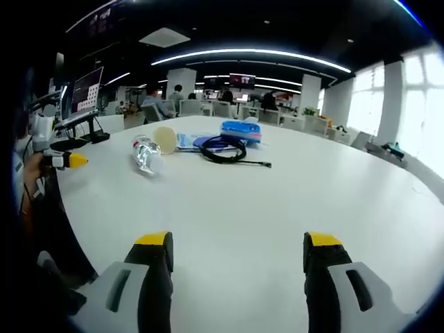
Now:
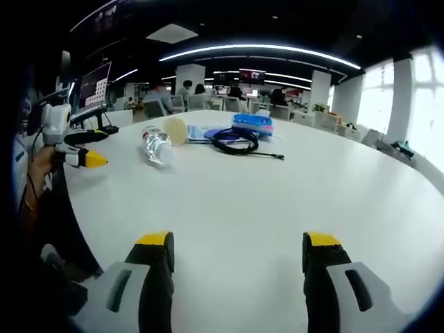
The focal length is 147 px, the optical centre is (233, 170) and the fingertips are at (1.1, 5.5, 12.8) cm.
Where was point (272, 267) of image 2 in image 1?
[269, 272]
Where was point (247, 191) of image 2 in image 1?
[235, 199]
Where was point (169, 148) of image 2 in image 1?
[159, 157]
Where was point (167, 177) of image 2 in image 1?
[157, 185]
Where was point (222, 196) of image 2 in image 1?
[210, 205]
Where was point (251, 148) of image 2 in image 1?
[239, 156]
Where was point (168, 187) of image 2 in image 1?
[159, 196]
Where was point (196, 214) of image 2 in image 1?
[187, 222]
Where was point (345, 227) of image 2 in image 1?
[341, 228]
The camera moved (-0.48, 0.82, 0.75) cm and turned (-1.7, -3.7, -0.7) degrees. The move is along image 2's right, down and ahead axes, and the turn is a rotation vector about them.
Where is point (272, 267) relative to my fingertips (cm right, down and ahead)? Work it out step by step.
Same point in image 1: (269, 272)
Lens distortion: too large to triangulate
Estimated depth ~ 11.4 cm
Right of the camera ~ 3.7 cm
Down from the camera ~ 9.2 cm
From the fingertips = (right, down, depth) - fingertips = (3.7, 9.2, 11.4) - (1.1, 5.5, 12.8) = (2.6, 3.7, -1.4) cm
Would the fingertips close on that exact spot? no
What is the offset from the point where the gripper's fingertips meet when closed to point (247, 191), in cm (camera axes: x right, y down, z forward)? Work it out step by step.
Same point in image 1: (235, 199)
Lens distortion: small
Without the rotation = (235, 199) rotated by (1.7, 3.7, 0.7) degrees = (244, 195)
Disparity in y = 195 - 191 = 4 px, too small to triangulate
Estimated depth ~ 22.2 cm
Right of the camera = (x - centre x) * depth / focal length = (247 - 233) * 22.2 / 147 = 2.1 cm
Down from the camera = (y - centre y) * depth / focal length = (191 - 170) * 22.2 / 147 = 3.2 cm
From the fingertips = (right, down, depth) - fingertips = (2.1, 3.2, 22.2) - (1.1, 5.5, 12.8) = (1.0, -2.3, 9.4) cm
Would the fingertips close on that exact spot? no
